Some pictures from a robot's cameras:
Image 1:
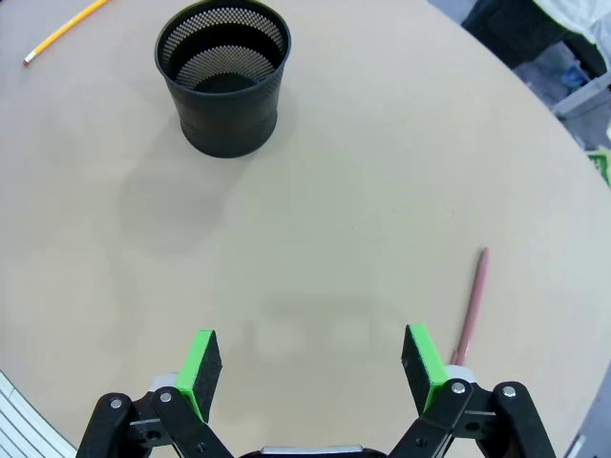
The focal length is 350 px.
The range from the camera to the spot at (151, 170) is 26 cm.
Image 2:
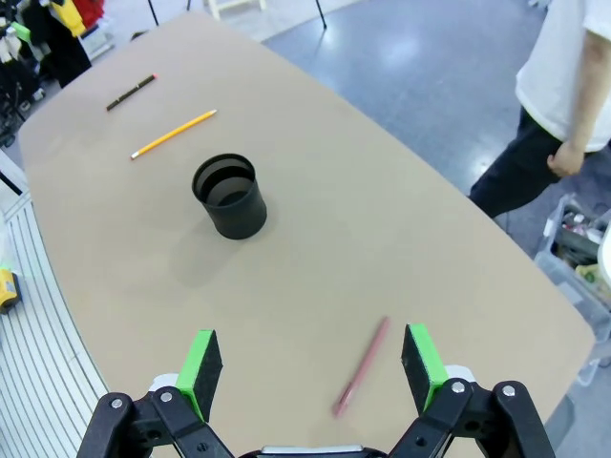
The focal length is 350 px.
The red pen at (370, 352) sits 42 cm from the camera.
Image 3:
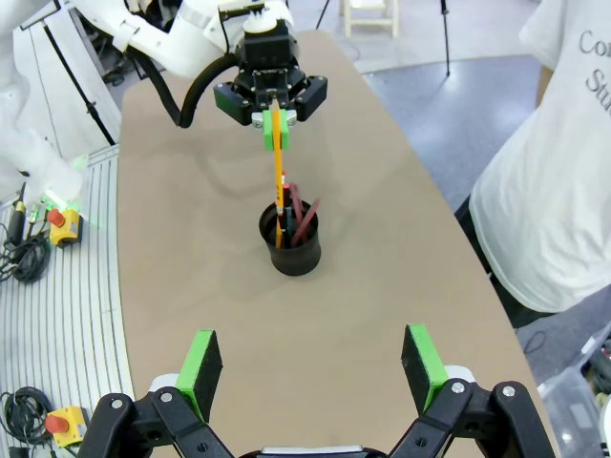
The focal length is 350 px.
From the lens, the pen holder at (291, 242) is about 50 cm away.
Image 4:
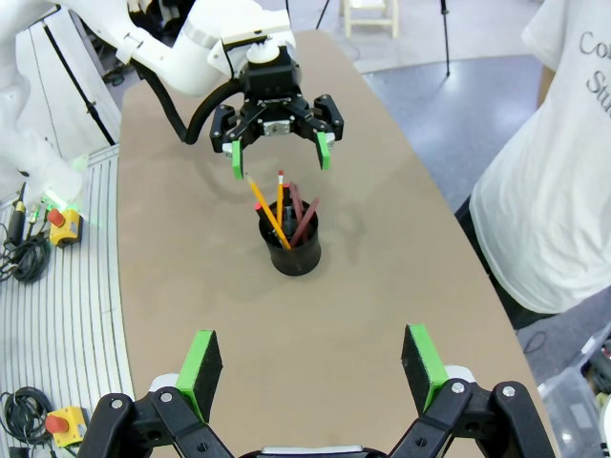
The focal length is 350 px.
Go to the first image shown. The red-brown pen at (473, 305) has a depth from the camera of 28 cm.
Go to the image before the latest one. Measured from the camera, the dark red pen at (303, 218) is 48 cm away.
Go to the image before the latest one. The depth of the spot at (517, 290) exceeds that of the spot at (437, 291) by 9 cm.
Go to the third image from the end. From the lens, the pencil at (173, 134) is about 59 cm away.
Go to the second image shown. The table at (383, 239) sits 49 cm from the camera.
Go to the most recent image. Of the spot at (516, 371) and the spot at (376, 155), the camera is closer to the spot at (516, 371).
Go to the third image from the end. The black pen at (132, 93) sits 65 cm from the camera.
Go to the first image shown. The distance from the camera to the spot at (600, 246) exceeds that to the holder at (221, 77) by 6 cm.
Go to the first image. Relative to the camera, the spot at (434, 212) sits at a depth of 29 cm.
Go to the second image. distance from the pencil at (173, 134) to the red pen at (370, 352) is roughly 50 cm
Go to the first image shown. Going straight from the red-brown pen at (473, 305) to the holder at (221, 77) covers 30 cm.
